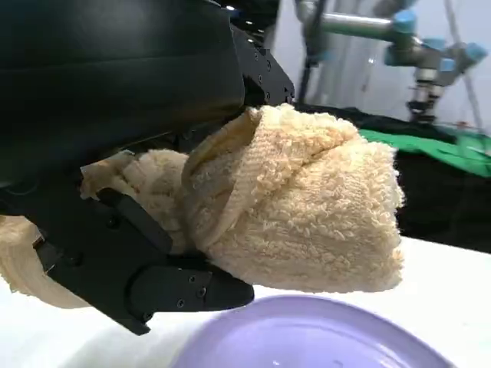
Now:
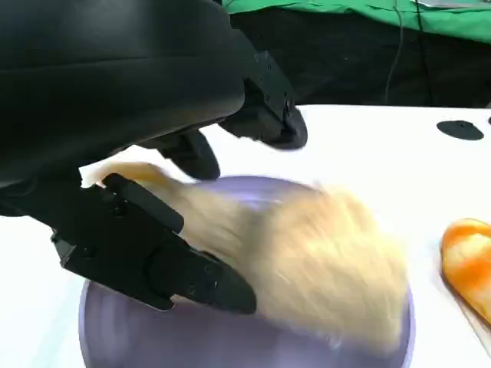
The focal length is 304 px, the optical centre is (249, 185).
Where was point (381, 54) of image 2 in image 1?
[448, 193]
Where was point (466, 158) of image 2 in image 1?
out of view
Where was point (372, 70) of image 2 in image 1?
[437, 207]
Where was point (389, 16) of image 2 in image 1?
[456, 161]
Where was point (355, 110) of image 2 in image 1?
[430, 247]
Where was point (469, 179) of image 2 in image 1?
out of view
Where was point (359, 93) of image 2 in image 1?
[422, 227]
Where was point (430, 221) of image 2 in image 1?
out of view
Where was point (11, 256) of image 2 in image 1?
[82, 338]
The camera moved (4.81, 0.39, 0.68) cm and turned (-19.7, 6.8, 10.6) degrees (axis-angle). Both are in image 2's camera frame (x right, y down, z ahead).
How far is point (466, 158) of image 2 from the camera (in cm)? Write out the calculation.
In image 1: out of view, so can't triangulate
Depth by eye ~ 34.6 cm
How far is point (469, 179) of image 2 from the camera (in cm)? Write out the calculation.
In image 1: out of view, so can't triangulate
Depth by eye ~ 31.2 cm
